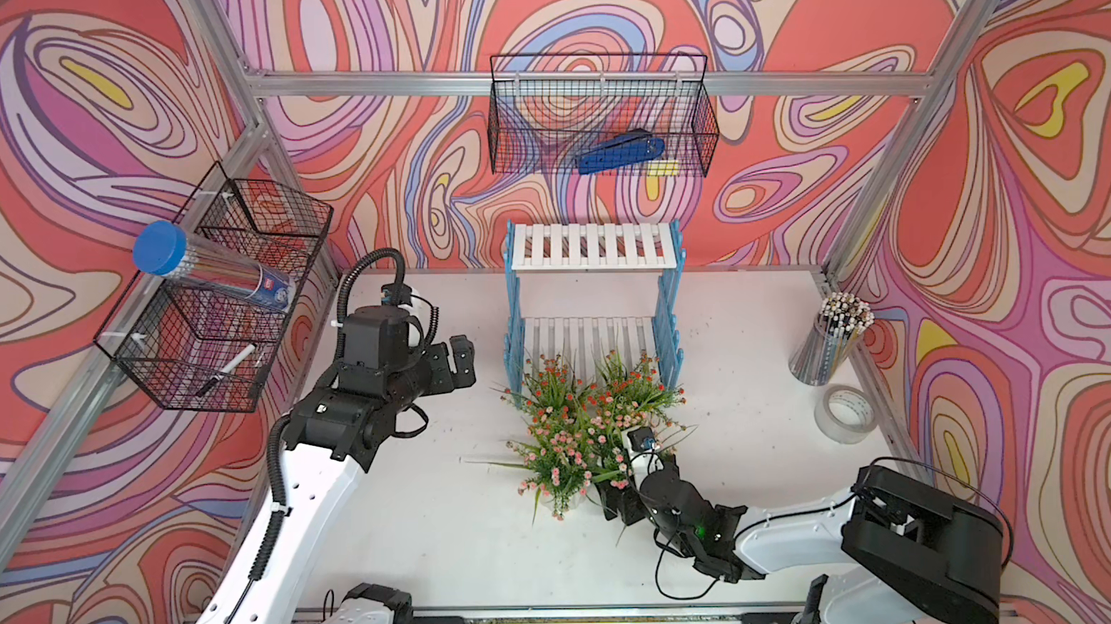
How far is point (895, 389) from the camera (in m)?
1.06
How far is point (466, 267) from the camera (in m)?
1.25
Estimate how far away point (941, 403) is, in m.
0.92
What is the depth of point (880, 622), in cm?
56.7
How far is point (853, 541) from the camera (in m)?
0.47
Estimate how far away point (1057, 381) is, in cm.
69.8
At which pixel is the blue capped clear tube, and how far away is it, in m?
(181, 254), 0.643 m
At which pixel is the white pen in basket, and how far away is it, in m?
(214, 380), 0.722 m
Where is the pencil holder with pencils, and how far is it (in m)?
(842, 319), 0.902 m
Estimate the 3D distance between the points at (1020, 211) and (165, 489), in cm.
128.9
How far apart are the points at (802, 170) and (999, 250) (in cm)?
38.3
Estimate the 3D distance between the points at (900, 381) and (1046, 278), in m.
0.36
